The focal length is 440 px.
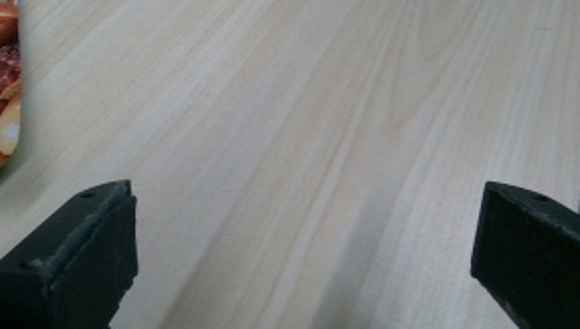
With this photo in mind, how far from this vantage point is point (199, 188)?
5.51 inches

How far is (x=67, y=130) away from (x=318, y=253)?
92 mm

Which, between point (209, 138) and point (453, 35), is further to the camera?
point (453, 35)

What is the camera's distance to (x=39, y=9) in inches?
6.57

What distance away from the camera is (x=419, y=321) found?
0.423 feet

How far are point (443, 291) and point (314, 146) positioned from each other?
0.063m

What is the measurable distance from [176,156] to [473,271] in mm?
95

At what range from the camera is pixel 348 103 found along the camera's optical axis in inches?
6.57

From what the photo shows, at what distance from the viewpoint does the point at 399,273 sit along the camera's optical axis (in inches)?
5.34

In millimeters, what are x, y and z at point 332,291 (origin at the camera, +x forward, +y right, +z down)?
(129, 12, 38)

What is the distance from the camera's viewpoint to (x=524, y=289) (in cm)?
8.0

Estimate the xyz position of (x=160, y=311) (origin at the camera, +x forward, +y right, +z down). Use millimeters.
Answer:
(119, -36, 41)

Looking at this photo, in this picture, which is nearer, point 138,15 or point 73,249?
point 73,249

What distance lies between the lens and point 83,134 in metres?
0.143

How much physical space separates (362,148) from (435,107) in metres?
0.037

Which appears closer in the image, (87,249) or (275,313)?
(87,249)

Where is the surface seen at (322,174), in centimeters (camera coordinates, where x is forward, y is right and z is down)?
(15.0, 1.1, 0.4)

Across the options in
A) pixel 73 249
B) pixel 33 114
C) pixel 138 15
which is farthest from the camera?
pixel 138 15

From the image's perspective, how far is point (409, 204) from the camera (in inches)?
5.85

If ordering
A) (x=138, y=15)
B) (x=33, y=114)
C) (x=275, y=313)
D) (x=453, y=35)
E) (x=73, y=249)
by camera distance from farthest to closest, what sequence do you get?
(x=453, y=35)
(x=138, y=15)
(x=33, y=114)
(x=275, y=313)
(x=73, y=249)

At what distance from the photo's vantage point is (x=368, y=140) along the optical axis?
160 mm

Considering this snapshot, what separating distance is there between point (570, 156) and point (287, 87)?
110 millimetres

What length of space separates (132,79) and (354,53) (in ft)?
0.287
